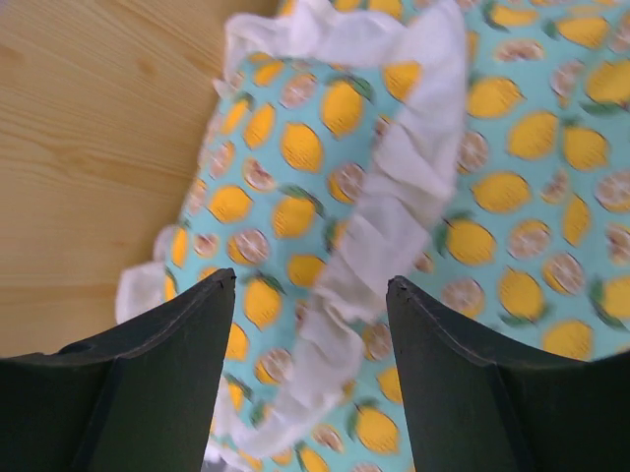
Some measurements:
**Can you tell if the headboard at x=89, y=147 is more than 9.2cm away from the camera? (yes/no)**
Yes.

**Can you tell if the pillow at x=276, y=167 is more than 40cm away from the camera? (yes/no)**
No.

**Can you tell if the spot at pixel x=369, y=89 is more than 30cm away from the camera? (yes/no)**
No.

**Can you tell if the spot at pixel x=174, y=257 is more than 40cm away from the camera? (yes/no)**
No.

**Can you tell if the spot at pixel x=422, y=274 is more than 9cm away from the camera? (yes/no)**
Yes.

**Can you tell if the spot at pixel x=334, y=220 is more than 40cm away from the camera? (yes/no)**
No.

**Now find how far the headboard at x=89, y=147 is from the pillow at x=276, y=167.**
Around 12.5cm.

